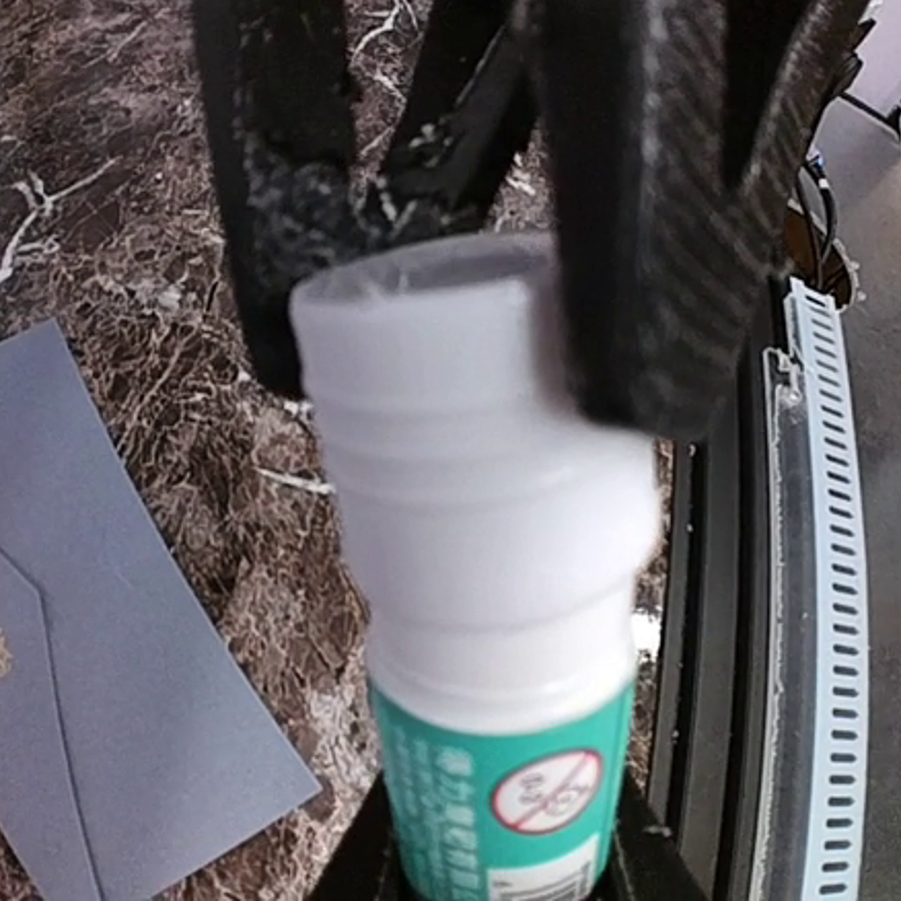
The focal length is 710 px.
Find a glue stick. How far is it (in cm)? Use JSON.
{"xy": [500, 515], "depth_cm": 4.2}
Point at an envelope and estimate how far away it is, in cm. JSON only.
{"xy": [118, 741], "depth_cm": 20.0}
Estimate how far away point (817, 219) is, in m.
0.47
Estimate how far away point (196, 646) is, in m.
0.23
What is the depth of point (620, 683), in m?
0.05
